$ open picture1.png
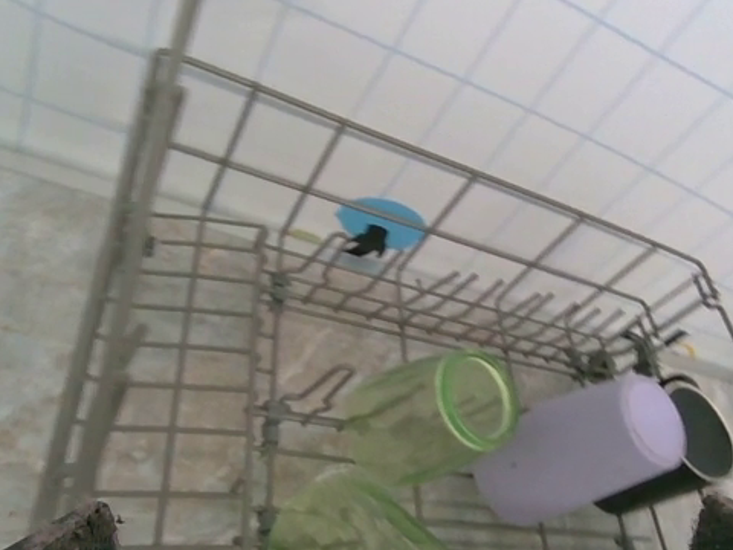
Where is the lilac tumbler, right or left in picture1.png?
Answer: Right.
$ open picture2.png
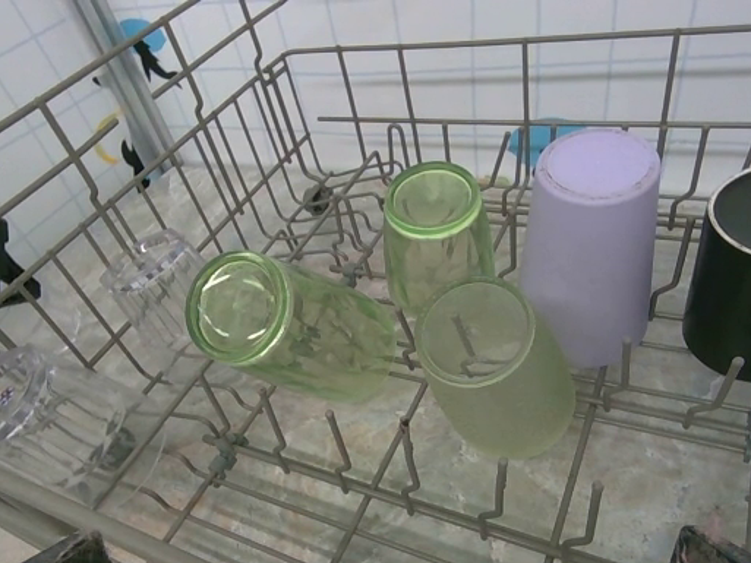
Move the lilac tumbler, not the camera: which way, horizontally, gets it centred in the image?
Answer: Left.
